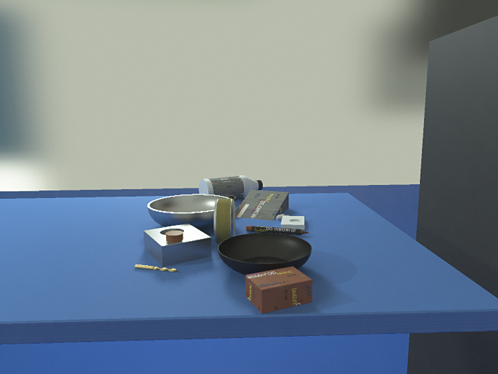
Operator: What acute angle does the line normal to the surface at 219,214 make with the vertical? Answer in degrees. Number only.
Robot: 58
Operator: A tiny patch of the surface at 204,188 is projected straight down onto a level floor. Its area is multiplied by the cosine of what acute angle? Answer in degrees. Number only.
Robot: 89
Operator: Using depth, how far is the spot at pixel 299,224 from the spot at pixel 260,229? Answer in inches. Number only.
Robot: 3.4
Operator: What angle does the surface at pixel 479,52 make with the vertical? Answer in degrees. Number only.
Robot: 0
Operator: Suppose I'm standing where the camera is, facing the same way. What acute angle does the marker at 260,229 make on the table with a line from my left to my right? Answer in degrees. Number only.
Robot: 16
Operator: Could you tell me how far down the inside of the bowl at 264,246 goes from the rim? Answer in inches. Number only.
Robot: 1.3
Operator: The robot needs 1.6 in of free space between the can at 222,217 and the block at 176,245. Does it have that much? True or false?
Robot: False.
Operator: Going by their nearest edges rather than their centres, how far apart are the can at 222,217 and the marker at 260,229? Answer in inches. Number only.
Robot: 1.7
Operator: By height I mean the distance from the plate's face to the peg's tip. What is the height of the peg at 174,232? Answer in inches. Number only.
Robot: 0.4
